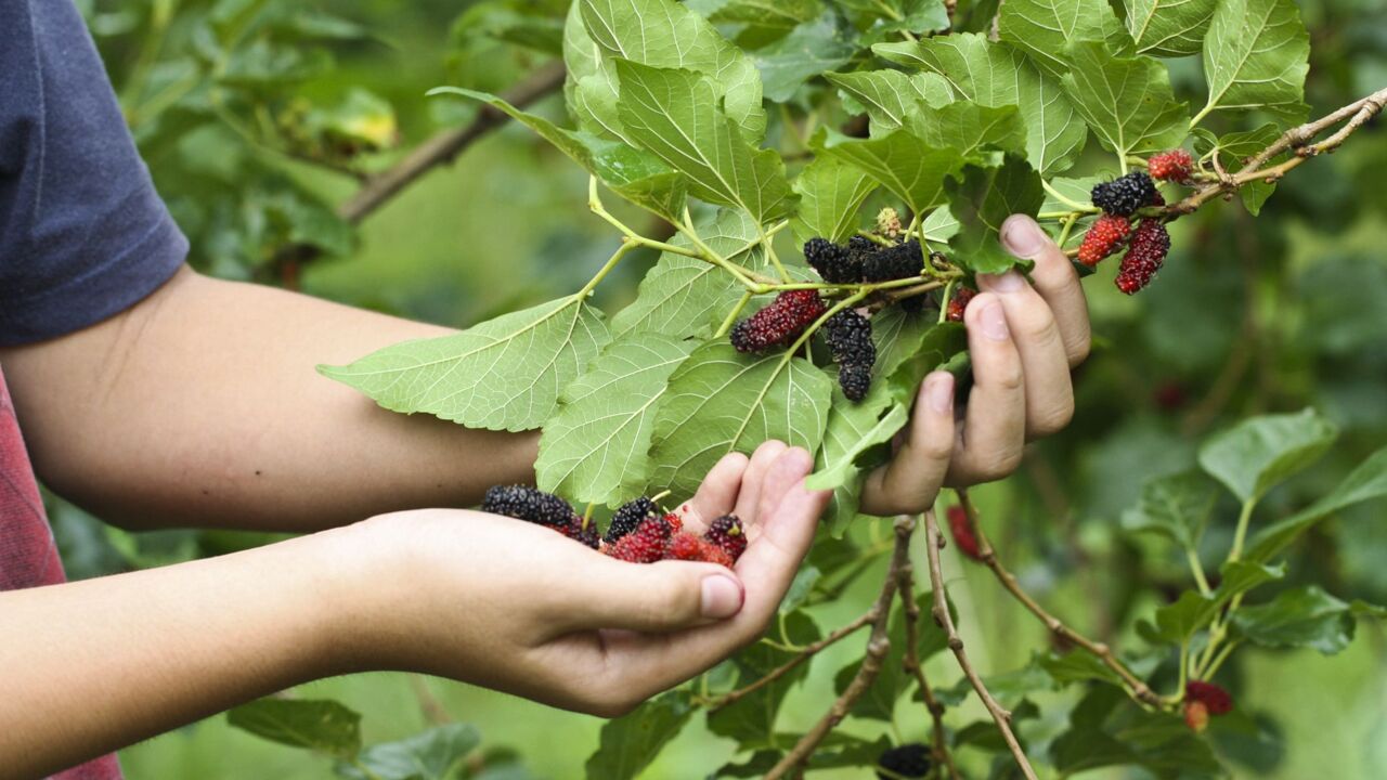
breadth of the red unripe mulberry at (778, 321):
12 mm
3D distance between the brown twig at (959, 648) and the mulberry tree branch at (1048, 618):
70 mm
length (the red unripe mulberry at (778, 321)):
28 mm
